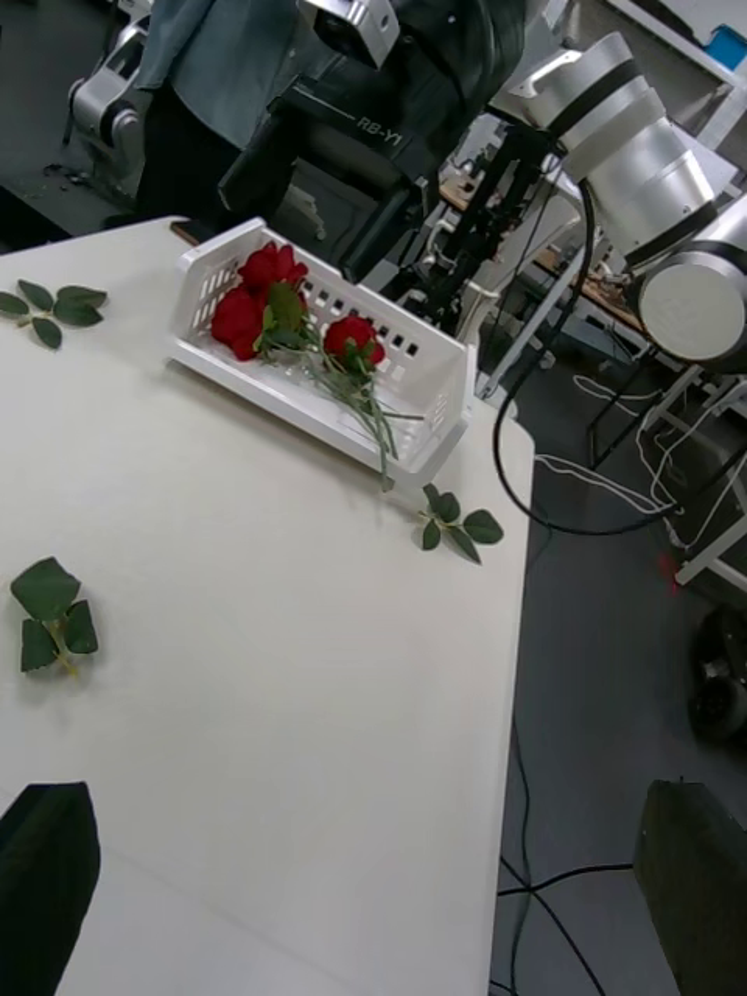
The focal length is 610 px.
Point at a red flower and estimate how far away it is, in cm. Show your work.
Location: (271, 265)
Edge pixels: (247, 289), (293, 257)
Span in the image = sqrt((293 - 247)**2 + (289 - 257)**2) = 56 px
True span ~ 7.3 cm
Distance from the camera = focal length * true span / span in the image = 610 * 7.3 / 56 = 79.5 cm
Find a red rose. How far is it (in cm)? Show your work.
Location: (338, 340)
Edge pixels: (325, 334), (381, 343)
Span in the image = sqrt((381 - 325)**2 + (343 - 334)**2) = 57 px
True span ~ 7.7 cm
Distance from the camera = focal length * true span / span in the image = 610 * 7.7 / 57 = 82.4 cm
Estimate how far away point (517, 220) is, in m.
1.180
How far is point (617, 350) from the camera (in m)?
4.143
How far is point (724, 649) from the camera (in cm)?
213.1
